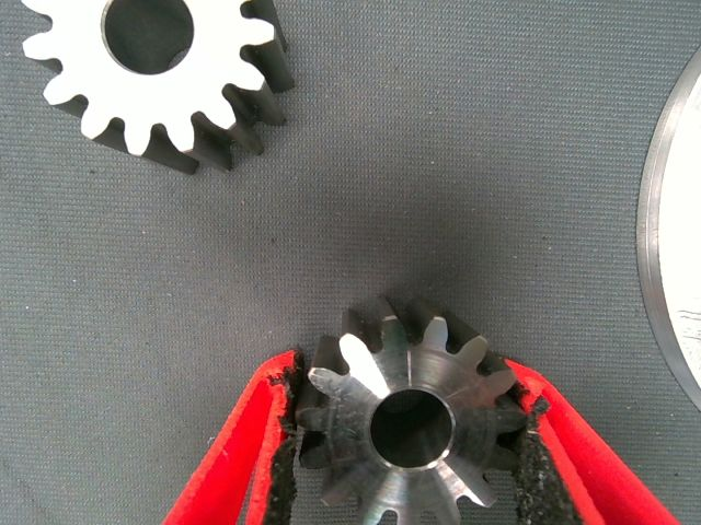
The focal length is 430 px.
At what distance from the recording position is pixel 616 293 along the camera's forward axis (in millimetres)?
98

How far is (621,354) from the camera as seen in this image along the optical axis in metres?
0.10

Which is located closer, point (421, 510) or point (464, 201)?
point (421, 510)

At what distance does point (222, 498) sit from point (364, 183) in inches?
2.60

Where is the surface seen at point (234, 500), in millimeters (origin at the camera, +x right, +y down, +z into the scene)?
(-20, 38, 68)

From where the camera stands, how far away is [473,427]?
0.07 m

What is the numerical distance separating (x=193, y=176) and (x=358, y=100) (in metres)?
0.04

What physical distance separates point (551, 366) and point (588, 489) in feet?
0.12

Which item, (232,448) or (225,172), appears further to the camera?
(225,172)

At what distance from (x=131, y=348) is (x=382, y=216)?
65 mm

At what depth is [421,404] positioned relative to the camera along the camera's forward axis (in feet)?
0.27

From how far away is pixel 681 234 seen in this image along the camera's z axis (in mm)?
89

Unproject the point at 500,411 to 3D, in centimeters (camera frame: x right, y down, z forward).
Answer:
(2.6, 2.6, 7.6)

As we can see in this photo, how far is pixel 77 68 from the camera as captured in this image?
2.72 inches

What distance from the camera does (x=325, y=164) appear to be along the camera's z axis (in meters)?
0.10

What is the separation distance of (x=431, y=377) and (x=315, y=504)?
5.0 centimetres

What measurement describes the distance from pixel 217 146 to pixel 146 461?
7.5 cm

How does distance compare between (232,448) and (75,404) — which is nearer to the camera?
(232,448)

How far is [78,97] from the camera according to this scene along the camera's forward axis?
70mm

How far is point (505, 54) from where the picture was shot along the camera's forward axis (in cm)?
9.3

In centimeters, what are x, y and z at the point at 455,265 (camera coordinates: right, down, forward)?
(2.2, 0.0, 9.7)
